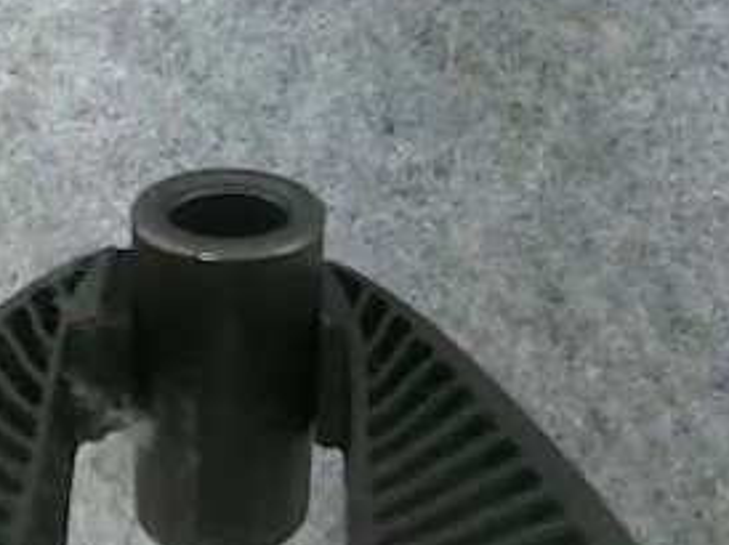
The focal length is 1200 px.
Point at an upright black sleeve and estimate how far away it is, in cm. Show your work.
Pixel: (227, 349)
Opposite edges: (69, 354), (319, 371)
Apparent size = sqrt((319 - 69)^2 + (371 - 354)^2) = 251 px
Real size: about 2.7 cm
Distance from the camera = focal length * real size / apparent size = 1200 * 2.7 / 251 = 12.9 cm
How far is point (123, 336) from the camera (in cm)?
12.1
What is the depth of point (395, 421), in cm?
10.7
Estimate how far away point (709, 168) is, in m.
0.228
